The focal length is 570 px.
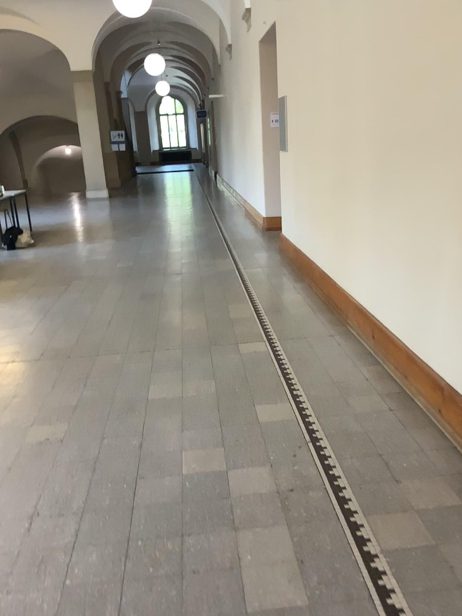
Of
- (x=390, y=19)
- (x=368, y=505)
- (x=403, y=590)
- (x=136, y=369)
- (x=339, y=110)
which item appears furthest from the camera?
(x=339, y=110)

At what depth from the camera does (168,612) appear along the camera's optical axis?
5.87ft

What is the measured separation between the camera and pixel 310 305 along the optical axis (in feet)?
15.9

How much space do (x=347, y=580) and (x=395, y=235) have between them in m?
2.04

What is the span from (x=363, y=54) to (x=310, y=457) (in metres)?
2.57

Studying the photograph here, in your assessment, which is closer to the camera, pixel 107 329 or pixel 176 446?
pixel 176 446

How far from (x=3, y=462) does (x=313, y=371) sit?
1.82 metres

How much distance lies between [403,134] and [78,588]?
263 centimetres

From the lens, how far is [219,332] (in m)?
4.29

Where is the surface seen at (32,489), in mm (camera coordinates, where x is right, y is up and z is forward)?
(-853, -781, 2461)

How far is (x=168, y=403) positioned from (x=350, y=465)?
1.11 m

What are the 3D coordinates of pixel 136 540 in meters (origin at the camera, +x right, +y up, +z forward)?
(-0.35, -0.86, 2.12)

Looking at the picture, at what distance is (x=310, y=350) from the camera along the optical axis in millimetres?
3868

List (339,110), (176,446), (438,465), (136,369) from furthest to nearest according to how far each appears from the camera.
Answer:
(339,110) → (136,369) → (176,446) → (438,465)

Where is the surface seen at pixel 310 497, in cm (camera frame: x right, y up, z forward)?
(32, -77, 231)

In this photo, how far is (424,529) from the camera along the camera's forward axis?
6.83ft

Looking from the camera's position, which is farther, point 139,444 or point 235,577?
point 139,444

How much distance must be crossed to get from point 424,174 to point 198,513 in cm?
194

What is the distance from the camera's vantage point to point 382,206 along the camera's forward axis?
3503 millimetres

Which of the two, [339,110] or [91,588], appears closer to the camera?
[91,588]

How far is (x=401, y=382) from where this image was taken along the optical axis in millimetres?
3262

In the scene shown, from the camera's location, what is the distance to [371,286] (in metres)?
3.87

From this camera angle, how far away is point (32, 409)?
3198mm
